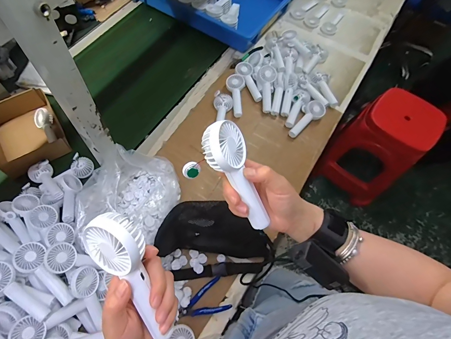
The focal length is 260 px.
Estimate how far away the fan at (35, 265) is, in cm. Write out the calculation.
Edge pixels: (13, 252), (73, 298)
True size ~ 14.7 cm
Apparent size = sqrt((73 - 13)**2 + (298 - 252)**2) = 76 px
Depth = focal length * true size / apparent size = 260 * 14.7 / 76 = 50.3 cm
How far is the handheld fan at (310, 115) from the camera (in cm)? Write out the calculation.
Edge pixels: (288, 135), (324, 105)
True size ~ 14.0 cm
Apparent size = sqrt((324 - 288)**2 + (135 - 105)**2) = 47 px
Depth = focal length * true size / apparent size = 260 * 14.0 / 47 = 77.4 cm
